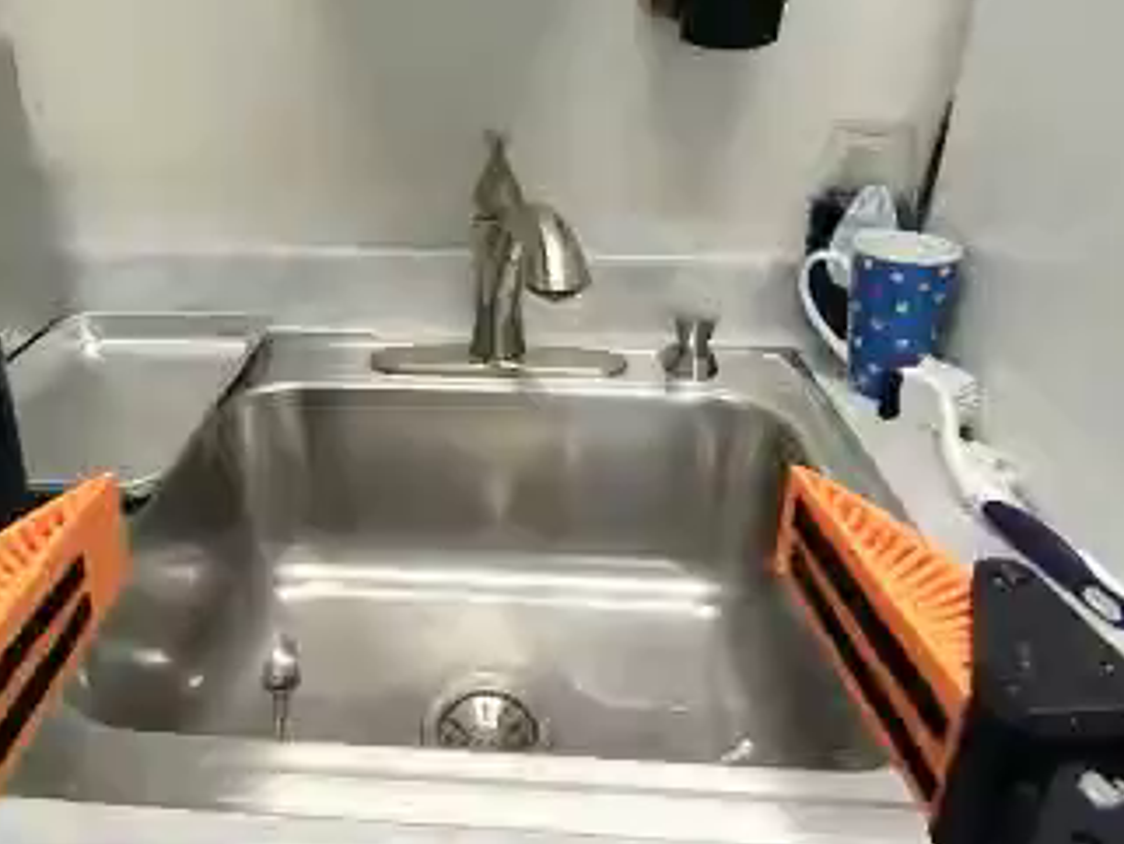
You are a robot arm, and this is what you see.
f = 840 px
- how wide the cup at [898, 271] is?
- 14.7 centimetres
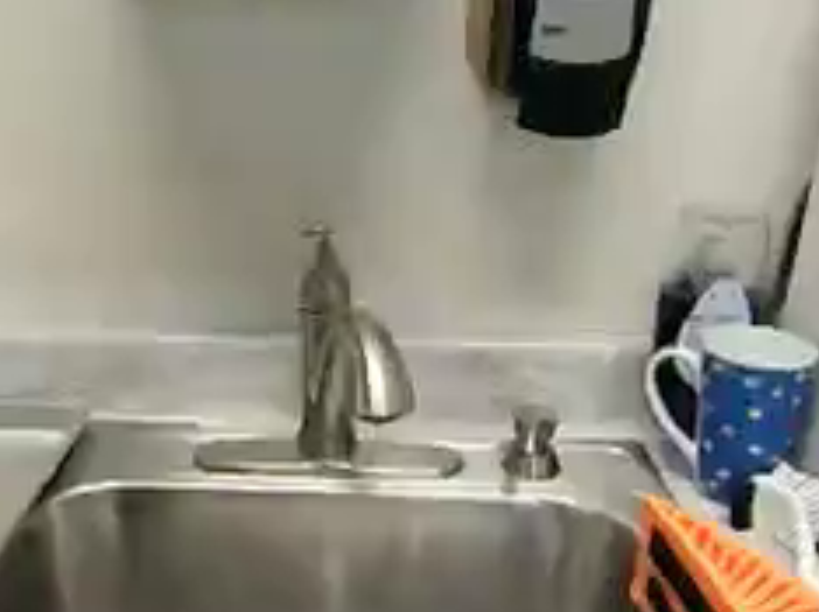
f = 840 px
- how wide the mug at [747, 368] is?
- 14.5 centimetres
